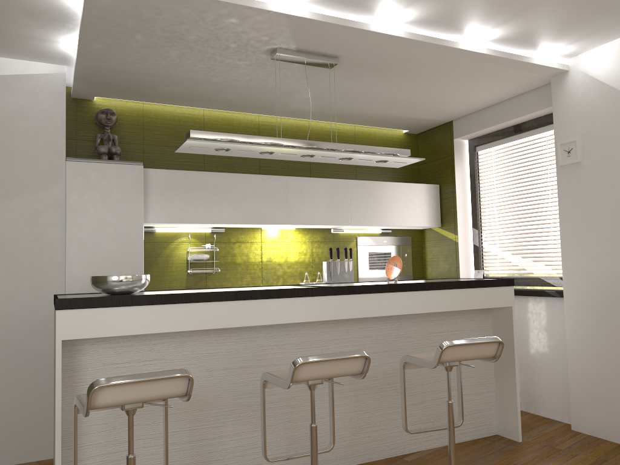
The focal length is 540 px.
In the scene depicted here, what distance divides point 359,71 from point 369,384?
7.22 feet

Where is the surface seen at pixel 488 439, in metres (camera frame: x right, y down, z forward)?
(1.26, 1.47, 3.80)

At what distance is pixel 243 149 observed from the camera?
331cm

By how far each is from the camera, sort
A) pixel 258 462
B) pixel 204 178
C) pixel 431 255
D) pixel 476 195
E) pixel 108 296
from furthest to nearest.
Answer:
pixel 431 255, pixel 476 195, pixel 204 178, pixel 258 462, pixel 108 296

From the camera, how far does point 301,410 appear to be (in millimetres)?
3252

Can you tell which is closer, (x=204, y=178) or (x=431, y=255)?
(x=204, y=178)

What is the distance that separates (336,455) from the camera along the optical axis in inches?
131

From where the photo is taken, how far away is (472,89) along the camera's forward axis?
172 inches

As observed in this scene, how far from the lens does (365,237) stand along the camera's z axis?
5.42m

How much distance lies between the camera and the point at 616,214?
3669 millimetres

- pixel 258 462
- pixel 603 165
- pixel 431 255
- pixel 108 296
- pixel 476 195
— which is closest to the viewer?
pixel 108 296

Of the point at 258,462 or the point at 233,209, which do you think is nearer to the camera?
the point at 258,462

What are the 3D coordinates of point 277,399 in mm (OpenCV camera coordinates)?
(-196, 995, 3191)

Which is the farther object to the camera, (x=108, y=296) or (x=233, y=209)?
(x=233, y=209)

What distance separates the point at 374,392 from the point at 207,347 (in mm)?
1161

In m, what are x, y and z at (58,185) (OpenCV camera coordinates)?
(-1.78, -0.33, 3.80)

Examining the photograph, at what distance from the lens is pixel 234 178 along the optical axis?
4519 mm

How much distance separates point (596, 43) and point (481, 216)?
1.90 meters

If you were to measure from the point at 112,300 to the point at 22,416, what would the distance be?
1.63m

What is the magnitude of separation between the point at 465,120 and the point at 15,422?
176 inches

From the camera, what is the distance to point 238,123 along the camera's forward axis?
492 centimetres

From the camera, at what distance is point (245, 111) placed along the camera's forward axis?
4.82 metres

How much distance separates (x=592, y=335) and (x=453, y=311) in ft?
3.30
